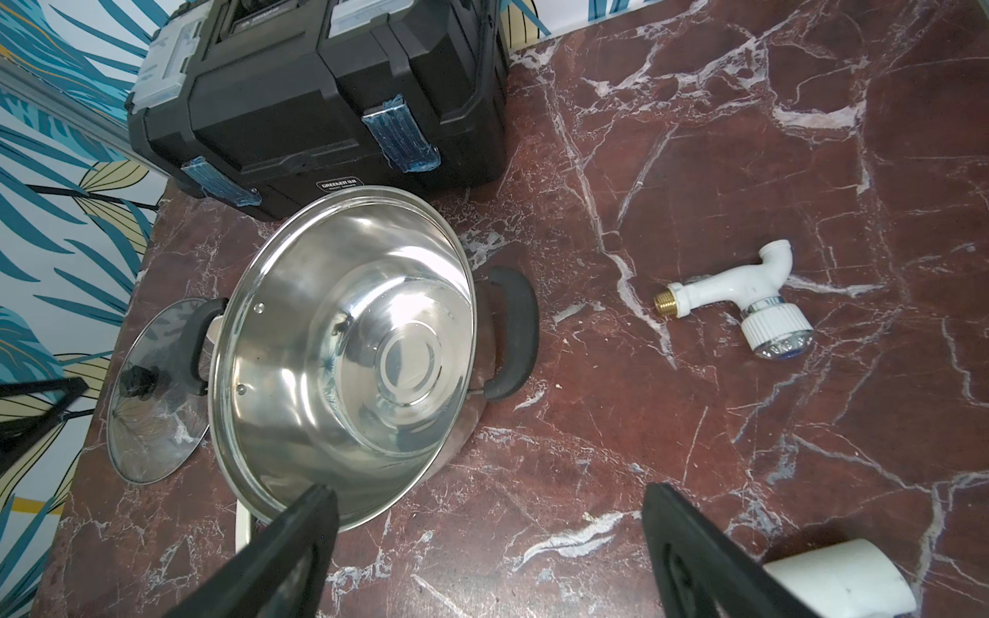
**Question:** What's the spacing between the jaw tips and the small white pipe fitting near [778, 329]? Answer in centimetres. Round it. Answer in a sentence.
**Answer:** The separation between the fingertips and the small white pipe fitting near [778, 329] measures 26 centimeters.

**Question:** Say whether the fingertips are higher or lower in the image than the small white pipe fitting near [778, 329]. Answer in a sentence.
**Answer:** The fingertips are lower in the image.

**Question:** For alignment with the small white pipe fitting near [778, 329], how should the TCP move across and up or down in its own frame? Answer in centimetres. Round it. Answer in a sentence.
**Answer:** Aligning the claw with the small white pipe fitting near [778, 329] in the tool frame takes 21 centimeters to the right and 4 centimeters down.

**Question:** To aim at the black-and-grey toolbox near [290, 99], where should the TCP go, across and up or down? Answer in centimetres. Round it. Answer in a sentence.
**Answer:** In its own frame, the gripper should go toward the black-and-grey toolbox by 18 centimeters to the left and 10 centimeters up.

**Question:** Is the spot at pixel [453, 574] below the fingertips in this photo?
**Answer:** Yes.

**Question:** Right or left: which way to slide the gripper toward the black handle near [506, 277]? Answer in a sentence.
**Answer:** The black handle near [506, 277] is positioned to the gripper's right.

